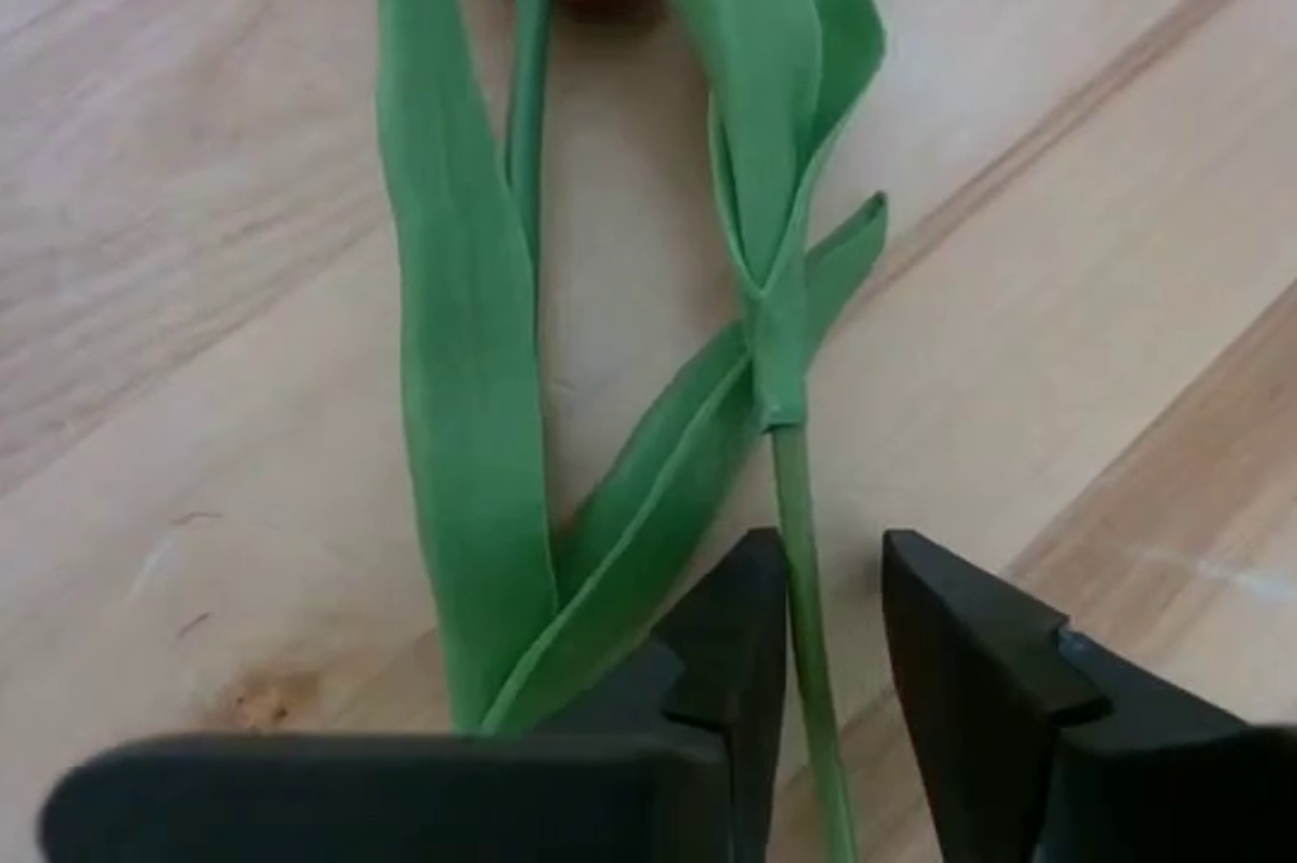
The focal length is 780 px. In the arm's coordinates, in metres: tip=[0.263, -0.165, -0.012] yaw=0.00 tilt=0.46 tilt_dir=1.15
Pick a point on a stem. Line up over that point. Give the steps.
Stem: pixel (791, 468)
Going straight down, the gripper lands at: (824, 572)
Offset right in the image ≈ -0.007 m
Offset up in the image ≈ 0.014 m
Image right, in the arm's axes = (cos(yaw), sin(yaw)) = (cos(0.00), sin(0.00)) = (1.000, 0.000)
Image up, in the arm's axes = (-sin(yaw), cos(yaw)) = (0.000, 1.000)
Move = offset right × image right + offset up × image up = -0.007 × (1.000, 0.000) + 0.014 × (0.000, 1.000) = (-0.007, 0.014) m
New position = tip + move = (0.263, -0.165) + (-0.007, 0.014) = (0.256, -0.151) m
Length of the move = √((-0.007)² + 0.014²) = 0.016 m
Lined up before the move (within 0.02 m)? 0.016 < 0.02, so yes
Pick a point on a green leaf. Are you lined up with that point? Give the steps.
Green leaf: pixel (466, 268)
Going straight down, the gripper lands at: (824, 572)
Offset right in the image ≈ -0.047 m
Offset up in the image ≈ 0.037 m
Image right, in the arm's axes = (cos(yaw), sin(yaw)) = (cos(0.00), sin(0.00)) = (1.000, 0.000)
Image up, in the arm's axes = (-sin(yaw), cos(yaw)) = (0.000, 1.000)
Move = offset right × image right + offset up × image up = -0.047 × (1.000, 0.000) + 0.037 × (0.000, 1.000) = (-0.047, 0.037) m
New position = tip + move = (0.263, -0.165) + (-0.047, 0.037) = (0.216, -0.128) m
Length of the move = √((-0.047)² + 0.037²) = 0.060 m
Lined up (within 0.02 m)? 0.060 ≥ 0.02, so no
